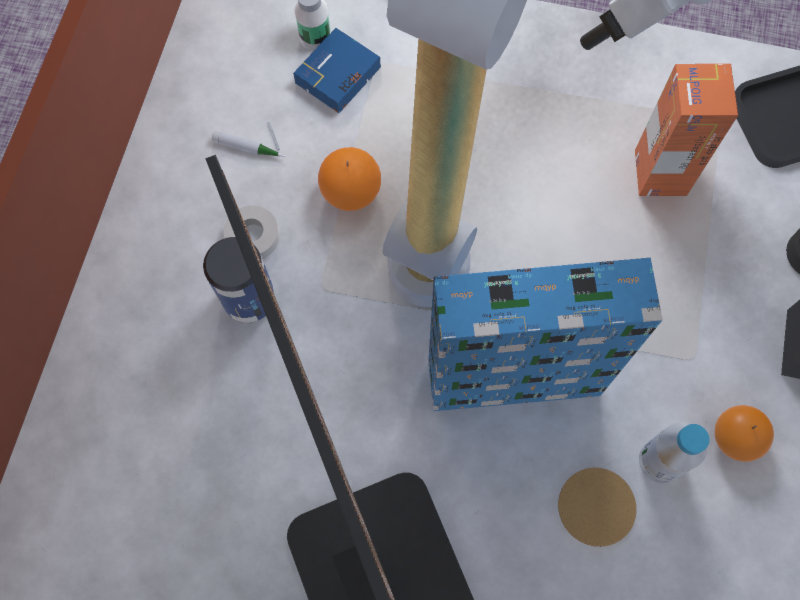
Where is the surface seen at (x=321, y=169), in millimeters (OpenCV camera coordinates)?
(-97, -161, 1160)

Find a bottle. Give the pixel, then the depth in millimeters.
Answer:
[674, 452], 985 millimeters

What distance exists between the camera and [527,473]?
1.093 metres

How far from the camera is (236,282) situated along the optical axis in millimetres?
1045

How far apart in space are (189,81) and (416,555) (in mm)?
692

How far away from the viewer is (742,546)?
41.85 inches

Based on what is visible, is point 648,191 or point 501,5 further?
point 648,191

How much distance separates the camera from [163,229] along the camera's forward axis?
1200mm

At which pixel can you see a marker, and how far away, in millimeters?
[243, 144], 1222 millimeters

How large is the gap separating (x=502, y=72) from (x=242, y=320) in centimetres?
48.6

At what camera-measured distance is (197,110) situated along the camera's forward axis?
49.47 inches

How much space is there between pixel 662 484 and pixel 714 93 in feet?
1.461

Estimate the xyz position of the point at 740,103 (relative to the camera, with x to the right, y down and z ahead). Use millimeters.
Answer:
(446, -257, 1229)

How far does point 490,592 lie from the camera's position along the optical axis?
1050 mm

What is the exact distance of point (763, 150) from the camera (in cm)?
120.6

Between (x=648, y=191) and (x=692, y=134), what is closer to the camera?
(x=692, y=134)

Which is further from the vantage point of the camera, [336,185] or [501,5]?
[336,185]

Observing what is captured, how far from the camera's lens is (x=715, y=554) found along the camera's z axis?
3.479 feet

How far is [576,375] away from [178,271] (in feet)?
1.680
